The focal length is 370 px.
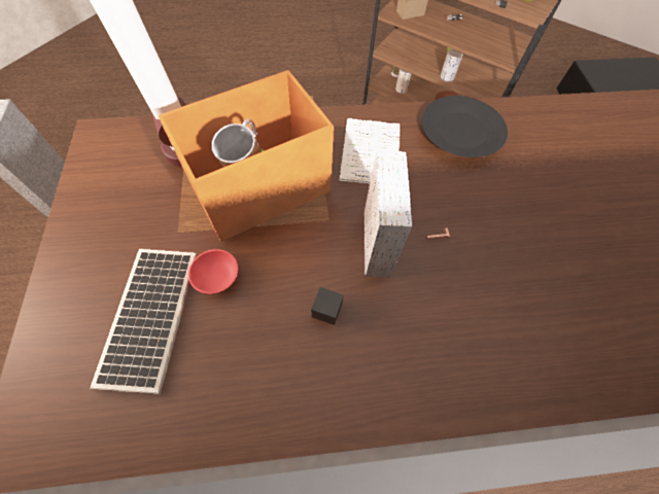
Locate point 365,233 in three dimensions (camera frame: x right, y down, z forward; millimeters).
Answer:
(85, -33, 884)

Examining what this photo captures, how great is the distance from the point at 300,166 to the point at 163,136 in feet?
1.145

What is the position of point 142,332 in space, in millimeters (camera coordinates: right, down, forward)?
(-378, 174, 751)

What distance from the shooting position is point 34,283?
0.813 metres

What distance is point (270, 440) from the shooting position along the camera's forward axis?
2.232 feet

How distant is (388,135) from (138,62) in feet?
2.055

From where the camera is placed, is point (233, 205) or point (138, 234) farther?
point (138, 234)

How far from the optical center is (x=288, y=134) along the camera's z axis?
0.992 meters

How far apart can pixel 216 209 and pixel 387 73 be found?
1635 mm

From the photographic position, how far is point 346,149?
101.1 centimetres

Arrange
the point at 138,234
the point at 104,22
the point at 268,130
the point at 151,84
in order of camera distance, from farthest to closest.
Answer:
the point at 268,130, the point at 138,234, the point at 151,84, the point at 104,22

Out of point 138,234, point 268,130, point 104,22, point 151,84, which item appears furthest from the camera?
point 268,130

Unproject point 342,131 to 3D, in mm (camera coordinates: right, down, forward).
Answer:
(37, -329, 1057)

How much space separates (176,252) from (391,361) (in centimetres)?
53.0

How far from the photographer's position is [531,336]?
0.787 meters

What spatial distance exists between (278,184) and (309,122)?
16.5 centimetres

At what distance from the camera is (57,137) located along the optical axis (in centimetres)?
225.9

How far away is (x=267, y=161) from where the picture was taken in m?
0.739

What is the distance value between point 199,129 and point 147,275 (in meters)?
0.343

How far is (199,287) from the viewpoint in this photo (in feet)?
2.635

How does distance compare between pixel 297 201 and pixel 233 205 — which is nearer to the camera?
pixel 233 205

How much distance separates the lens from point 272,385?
0.726 m
